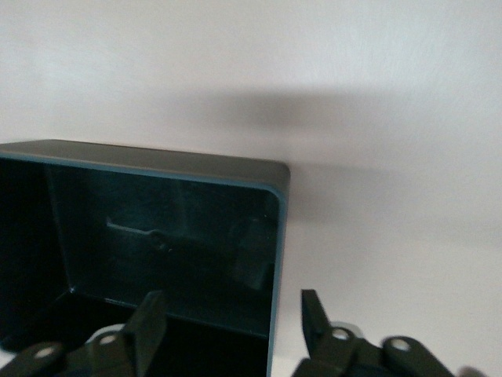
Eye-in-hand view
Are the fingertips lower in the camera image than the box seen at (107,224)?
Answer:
Yes
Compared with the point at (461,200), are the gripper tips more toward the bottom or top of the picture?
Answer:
Bottom
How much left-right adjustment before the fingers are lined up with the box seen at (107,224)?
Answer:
Left by 17.4 centimeters
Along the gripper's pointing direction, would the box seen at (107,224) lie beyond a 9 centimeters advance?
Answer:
Yes
